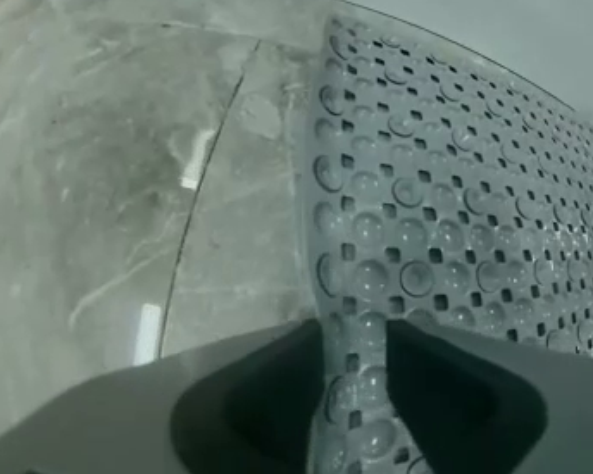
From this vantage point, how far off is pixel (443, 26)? 20.7 cm
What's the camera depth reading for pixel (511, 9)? 15.5 cm
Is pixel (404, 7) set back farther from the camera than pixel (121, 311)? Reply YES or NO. YES
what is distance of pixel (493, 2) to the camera 15.7 cm
